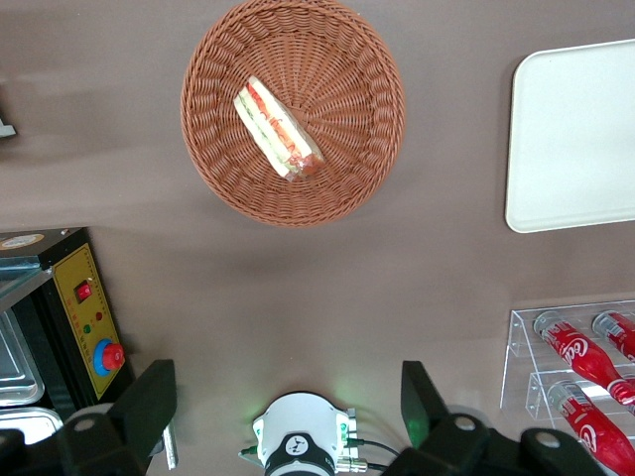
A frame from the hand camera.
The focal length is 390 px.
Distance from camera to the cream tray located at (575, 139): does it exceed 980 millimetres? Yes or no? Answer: no
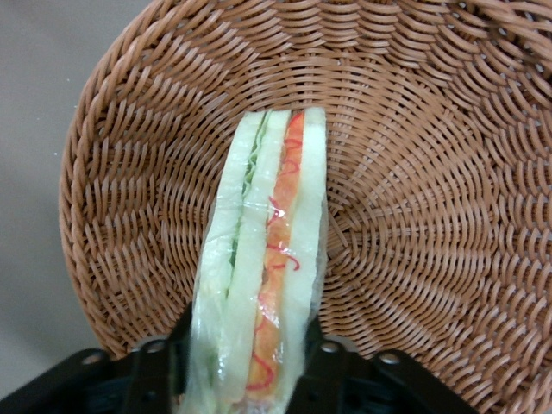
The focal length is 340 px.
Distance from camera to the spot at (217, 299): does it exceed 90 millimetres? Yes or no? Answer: yes
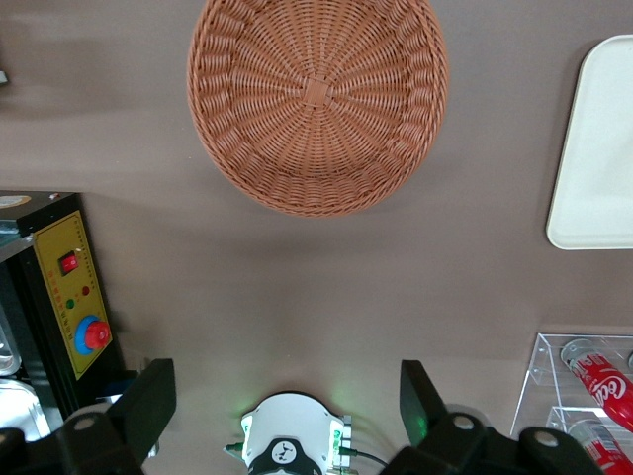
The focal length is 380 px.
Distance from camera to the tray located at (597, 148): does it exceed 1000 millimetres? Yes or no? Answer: no
